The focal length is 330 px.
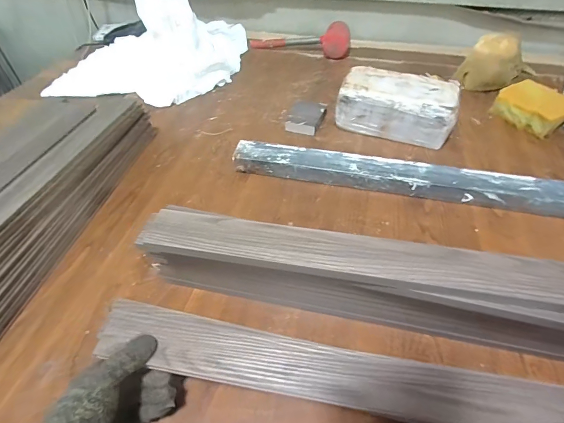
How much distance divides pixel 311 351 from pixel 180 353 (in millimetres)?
136

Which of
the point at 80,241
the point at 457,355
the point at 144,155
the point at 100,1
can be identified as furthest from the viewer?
the point at 100,1

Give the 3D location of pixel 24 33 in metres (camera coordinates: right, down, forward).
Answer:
(-1.086, -0.752, 1.409)

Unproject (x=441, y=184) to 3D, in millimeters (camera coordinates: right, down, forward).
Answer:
(278, -46, 581)

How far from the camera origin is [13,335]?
0.436m

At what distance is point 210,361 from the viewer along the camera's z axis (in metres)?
0.340

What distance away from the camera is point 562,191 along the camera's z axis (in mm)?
566

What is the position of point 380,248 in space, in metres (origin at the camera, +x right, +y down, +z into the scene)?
(0.104, 0.039, 0.352)

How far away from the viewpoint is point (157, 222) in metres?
0.391

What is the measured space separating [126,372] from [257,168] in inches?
16.27

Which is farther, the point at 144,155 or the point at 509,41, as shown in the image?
the point at 509,41

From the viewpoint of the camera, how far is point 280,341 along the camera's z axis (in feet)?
1.170

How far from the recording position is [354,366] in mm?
339

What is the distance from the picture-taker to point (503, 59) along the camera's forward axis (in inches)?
32.68

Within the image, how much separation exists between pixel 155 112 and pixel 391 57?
0.754 metres

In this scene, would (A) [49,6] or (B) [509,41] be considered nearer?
(B) [509,41]

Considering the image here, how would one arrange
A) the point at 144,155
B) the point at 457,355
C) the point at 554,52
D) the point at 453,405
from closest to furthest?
the point at 453,405
the point at 457,355
the point at 144,155
the point at 554,52

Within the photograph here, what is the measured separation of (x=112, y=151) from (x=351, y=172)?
1.433 ft

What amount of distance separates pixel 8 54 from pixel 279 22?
1301mm

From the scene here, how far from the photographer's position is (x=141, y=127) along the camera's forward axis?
2.281 ft

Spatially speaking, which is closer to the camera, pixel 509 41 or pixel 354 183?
pixel 354 183

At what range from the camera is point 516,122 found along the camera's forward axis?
0.755m

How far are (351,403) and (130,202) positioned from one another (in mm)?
490
